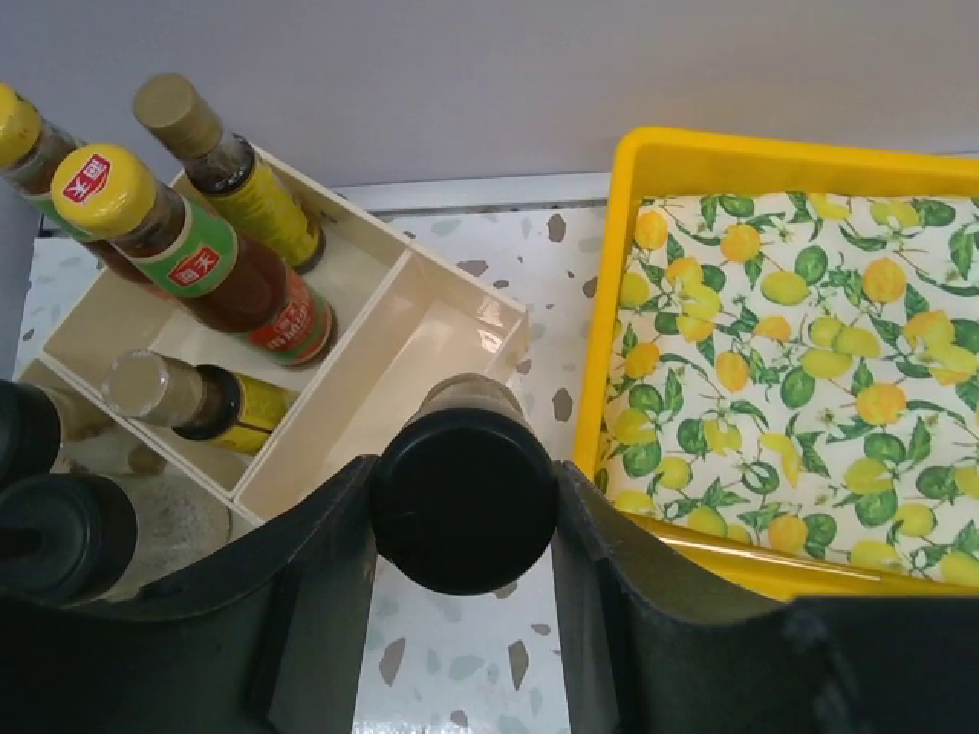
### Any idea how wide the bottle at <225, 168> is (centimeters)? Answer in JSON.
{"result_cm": 3.5}

